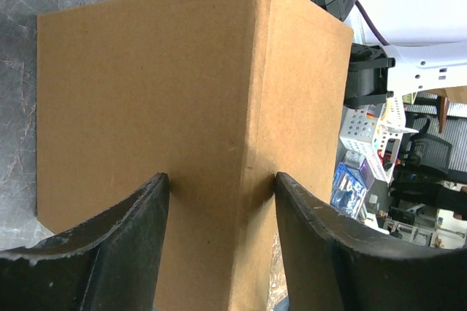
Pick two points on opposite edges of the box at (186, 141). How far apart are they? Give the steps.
Real size ~ 21.4 cm
Edge pixels: (36, 141), (338, 141)
Size in the image = 338 - 36 = 302 px
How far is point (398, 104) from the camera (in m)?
0.879
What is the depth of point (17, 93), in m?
0.228
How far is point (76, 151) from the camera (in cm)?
19.9
